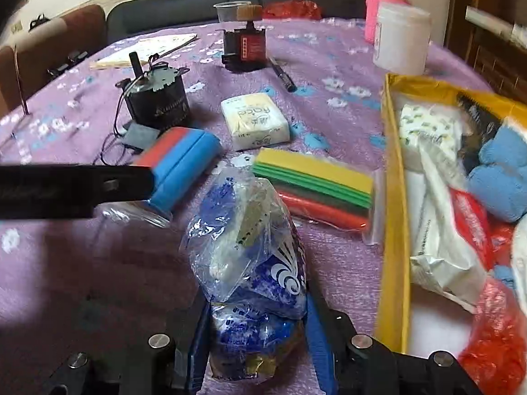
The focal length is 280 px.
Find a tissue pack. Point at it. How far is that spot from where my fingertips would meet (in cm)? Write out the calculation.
Where the fingertips would meet: at (258, 292), depth ≈ 12.9 cm
Tissue pack: at (255, 120), depth ≈ 22.4 cm
Forward = object depth − fingertip depth = 22.4 − 12.9 = 9.5 cm
Right of the fingertips ≈ -0.1 cm
Down from the fingertips ≈ -11.5 cm
Total distance = √(forward² + right² + down²) = √(9.5² + (-0.1)² + (-11.5)²) = 14.9 cm
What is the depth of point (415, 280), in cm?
10.4
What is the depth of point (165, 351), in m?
0.07
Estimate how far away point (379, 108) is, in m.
0.27
